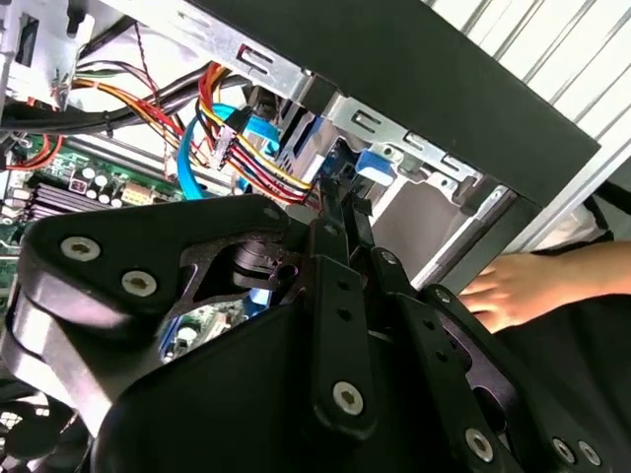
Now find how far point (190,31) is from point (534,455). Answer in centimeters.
14.5

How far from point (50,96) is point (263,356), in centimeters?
23.0

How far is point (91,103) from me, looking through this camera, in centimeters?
27.9

